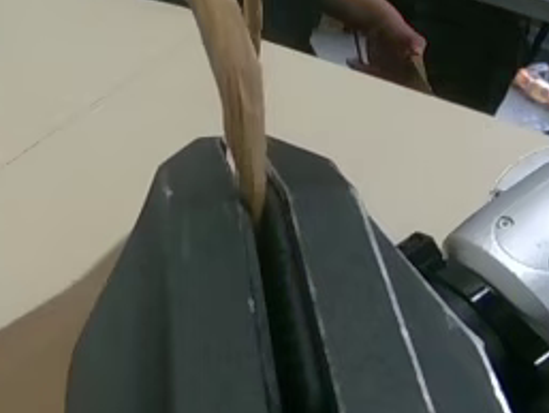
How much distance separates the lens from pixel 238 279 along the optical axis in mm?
68

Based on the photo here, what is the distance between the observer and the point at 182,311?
0.064 m

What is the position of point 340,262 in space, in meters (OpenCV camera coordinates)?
(0.005, 0.004, 0.072)

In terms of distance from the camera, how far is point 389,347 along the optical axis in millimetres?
66

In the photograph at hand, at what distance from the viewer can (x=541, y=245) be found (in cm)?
26.9

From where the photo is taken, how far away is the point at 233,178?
0.264ft

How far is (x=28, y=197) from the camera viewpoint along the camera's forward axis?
47.6 cm

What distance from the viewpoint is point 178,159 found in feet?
0.267

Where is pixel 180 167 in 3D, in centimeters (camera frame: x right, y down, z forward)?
(-0.9, -0.4, 8.0)

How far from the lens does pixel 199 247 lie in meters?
0.070

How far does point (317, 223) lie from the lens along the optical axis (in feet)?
0.245

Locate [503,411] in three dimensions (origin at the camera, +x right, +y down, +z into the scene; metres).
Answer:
(0.016, 0.015, 0.066)
